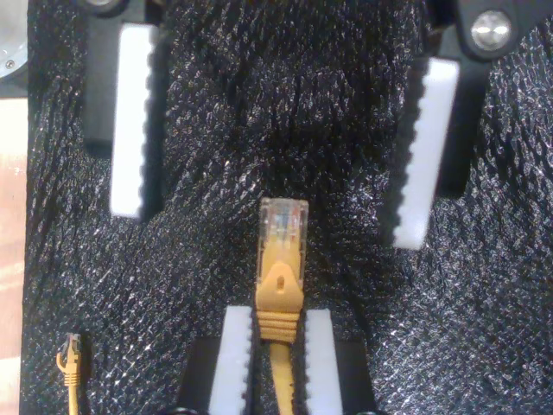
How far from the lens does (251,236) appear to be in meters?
0.384

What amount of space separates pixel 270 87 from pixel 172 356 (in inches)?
8.25

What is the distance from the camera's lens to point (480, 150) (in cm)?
37.0

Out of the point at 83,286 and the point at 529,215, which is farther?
the point at 83,286

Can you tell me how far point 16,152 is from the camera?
433 mm

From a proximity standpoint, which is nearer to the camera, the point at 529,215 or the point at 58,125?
the point at 529,215

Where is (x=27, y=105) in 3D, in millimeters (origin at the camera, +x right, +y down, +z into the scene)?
(-209, -82, 434)

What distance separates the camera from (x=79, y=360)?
1.287ft

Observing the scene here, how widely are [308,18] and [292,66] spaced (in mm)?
37

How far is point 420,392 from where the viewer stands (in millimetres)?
199

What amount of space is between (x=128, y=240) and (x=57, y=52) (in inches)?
6.22

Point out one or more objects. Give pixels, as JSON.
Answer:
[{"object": "cable", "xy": [281, 268]}]

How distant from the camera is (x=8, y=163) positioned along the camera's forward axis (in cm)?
43.5

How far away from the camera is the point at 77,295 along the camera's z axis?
40.0 centimetres

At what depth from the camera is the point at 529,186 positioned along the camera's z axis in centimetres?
36.6

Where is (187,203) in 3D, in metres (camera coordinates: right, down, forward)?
(-0.071, -0.002, 0.392)

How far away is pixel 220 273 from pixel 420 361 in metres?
0.205
